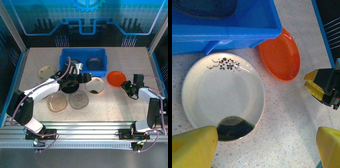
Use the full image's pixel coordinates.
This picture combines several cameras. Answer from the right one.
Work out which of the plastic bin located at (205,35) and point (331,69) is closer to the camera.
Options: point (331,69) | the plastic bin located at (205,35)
the plastic bin located at (205,35)
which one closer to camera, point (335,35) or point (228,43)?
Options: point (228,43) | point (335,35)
point (228,43)
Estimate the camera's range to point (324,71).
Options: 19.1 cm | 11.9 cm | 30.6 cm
30.6 cm
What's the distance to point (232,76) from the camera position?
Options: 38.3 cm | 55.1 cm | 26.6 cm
26.6 cm
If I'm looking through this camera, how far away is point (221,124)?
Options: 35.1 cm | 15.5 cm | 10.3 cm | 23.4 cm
23.4 cm
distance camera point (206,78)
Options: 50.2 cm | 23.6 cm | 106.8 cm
23.6 cm
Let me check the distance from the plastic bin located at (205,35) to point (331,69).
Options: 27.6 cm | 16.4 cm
27.6 cm
